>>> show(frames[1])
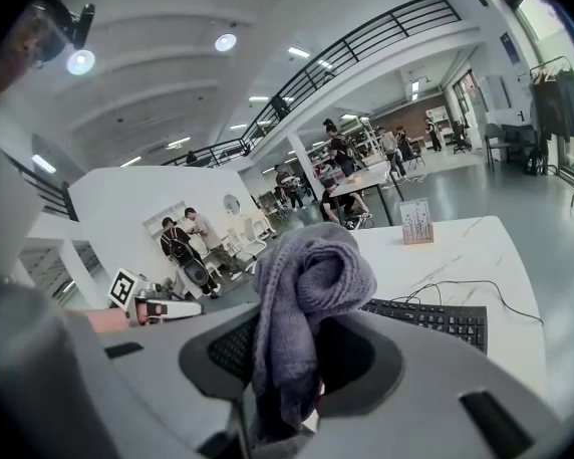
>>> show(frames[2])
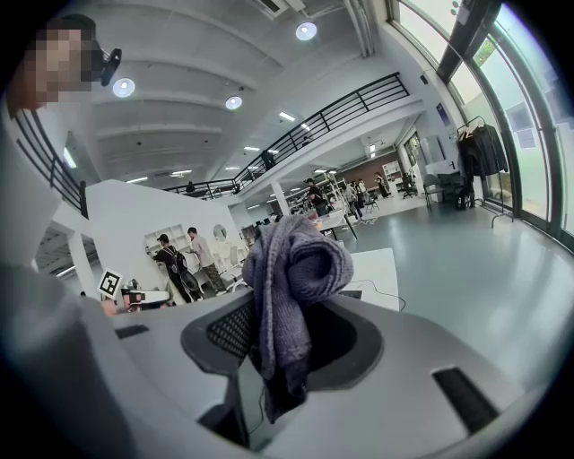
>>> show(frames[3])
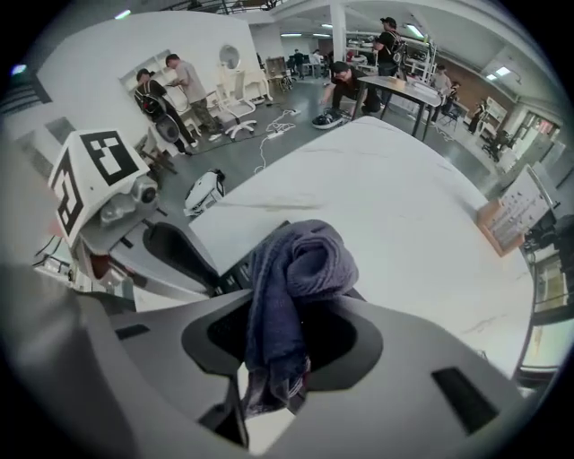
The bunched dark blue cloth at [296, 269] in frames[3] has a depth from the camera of 0.3 feet.
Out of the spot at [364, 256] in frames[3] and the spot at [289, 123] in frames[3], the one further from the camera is the spot at [289, 123] in frames[3].
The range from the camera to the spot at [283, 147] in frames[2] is 16.6 feet.
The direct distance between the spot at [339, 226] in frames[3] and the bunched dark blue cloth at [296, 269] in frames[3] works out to 0.3 feet.
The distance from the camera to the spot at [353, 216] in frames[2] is 14.8 feet.
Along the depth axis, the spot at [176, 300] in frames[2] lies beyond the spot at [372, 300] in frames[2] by 6.2 feet.
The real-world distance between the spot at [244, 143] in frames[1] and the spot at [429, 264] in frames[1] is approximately 23.7 feet.
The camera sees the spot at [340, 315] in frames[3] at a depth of 0.3 feet.
